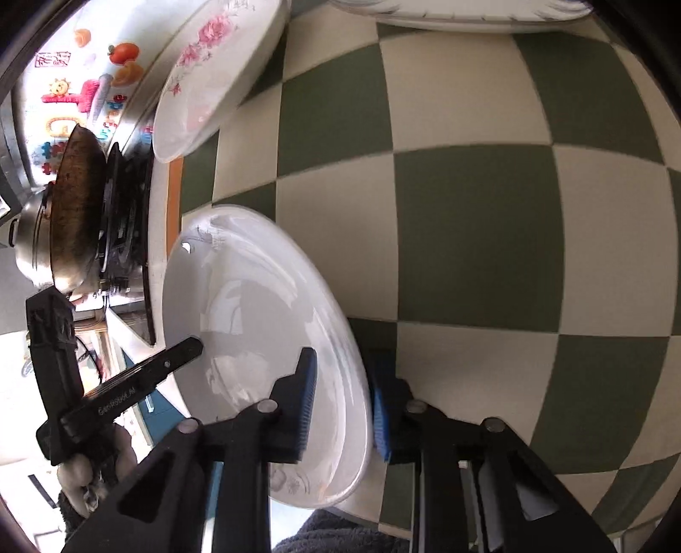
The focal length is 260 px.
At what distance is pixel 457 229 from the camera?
0.326ft

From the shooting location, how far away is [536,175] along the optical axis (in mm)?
77

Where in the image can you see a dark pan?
(77, 204)

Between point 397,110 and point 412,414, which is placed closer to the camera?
point 412,414

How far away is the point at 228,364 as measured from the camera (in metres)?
0.18

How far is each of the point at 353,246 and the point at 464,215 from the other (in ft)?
0.18

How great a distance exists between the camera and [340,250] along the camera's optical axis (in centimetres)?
13.0

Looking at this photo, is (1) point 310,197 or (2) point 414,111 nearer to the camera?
(2) point 414,111

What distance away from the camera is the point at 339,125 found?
0.12 m

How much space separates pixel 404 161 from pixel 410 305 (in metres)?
0.07

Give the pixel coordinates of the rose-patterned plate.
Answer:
(213, 72)

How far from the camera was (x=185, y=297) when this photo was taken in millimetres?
182

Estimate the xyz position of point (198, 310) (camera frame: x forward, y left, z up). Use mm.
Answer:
(186, 112, -16)

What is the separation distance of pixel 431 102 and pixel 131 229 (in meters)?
0.44

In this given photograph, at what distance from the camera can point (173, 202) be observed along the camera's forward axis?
233mm

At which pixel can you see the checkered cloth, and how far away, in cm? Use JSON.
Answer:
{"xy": [467, 212], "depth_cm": 9.6}

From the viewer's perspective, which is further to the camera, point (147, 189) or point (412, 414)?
point (147, 189)

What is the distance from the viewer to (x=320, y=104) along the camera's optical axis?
0.12 metres

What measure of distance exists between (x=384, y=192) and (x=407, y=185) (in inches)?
0.44

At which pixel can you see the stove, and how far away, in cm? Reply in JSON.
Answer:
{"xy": [123, 221], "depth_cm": 30.4}

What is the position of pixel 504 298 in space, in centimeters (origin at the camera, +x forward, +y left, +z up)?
(9.2, -6.6, -0.3)
